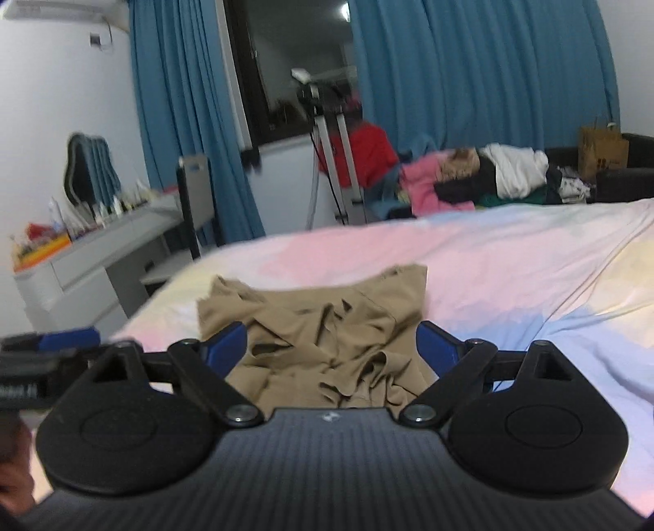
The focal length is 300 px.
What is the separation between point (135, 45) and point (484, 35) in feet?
7.493

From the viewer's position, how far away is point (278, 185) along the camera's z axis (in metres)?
1.796

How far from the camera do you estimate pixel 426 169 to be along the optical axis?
1318 millimetres

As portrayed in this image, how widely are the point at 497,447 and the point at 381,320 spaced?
0.929 ft

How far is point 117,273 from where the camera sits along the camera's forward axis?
1.437 metres

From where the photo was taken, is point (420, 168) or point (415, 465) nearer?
point (415, 465)

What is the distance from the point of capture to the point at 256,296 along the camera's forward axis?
1.369 feet

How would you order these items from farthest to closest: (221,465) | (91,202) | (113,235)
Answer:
1. (91,202)
2. (113,235)
3. (221,465)

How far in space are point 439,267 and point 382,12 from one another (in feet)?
4.773

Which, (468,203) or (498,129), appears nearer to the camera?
(468,203)

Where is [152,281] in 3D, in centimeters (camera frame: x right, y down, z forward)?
(-94.9, 14.2, 139.1)

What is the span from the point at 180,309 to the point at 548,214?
74.8 centimetres

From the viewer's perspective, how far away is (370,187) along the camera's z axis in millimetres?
1406

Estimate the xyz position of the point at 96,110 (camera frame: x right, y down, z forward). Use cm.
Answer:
(-146.4, -89.3, 128.5)

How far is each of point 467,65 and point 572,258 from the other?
1.365 metres

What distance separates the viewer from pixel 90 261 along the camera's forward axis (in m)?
0.934

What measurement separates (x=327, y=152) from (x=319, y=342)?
2.937 ft

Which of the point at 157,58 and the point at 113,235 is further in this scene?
the point at 157,58

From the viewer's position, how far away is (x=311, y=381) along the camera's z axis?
0.886ft

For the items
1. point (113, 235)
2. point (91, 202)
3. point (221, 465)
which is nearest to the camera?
point (221, 465)

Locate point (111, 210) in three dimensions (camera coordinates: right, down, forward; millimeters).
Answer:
(-1317, -260, 1441)

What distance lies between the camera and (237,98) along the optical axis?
1.663m

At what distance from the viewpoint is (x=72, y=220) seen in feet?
3.802
